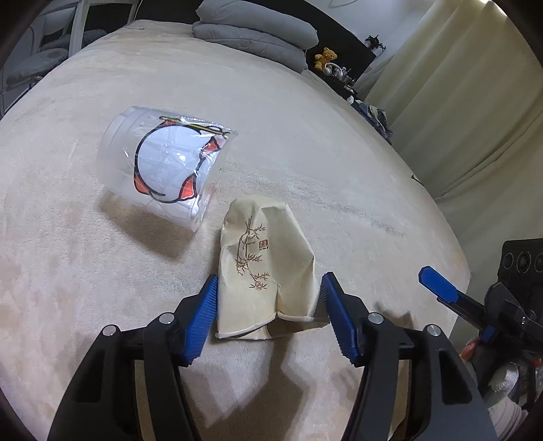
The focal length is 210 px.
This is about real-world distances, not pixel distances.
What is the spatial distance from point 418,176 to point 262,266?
158.8 centimetres

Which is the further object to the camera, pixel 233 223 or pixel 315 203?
pixel 315 203

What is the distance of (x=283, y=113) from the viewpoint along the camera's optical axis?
1.198 ft

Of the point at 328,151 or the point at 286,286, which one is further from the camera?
the point at 328,151

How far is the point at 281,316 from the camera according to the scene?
0.107 metres

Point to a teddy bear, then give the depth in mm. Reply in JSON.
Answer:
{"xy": [325, 57], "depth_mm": 1388}

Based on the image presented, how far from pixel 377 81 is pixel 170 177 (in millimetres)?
2143

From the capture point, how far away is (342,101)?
1048 mm

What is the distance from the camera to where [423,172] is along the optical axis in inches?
46.77

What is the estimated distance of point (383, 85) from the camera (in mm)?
1389

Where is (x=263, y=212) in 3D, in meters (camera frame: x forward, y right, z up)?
(0.119, -0.005, 0.008)

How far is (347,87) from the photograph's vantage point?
5.023ft

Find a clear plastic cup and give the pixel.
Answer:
[163, 163]

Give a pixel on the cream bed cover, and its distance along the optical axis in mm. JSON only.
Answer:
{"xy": [305, 142], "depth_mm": 327}

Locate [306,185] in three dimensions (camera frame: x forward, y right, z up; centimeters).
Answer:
(25.0, 4.1, 5.1)

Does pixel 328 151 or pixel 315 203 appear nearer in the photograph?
pixel 315 203

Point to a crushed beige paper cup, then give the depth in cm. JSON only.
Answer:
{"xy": [267, 271], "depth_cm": 11.5}

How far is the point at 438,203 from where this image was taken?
1.025 metres

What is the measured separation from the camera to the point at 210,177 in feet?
0.327

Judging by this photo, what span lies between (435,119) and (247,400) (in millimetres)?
1814

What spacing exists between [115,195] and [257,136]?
200mm
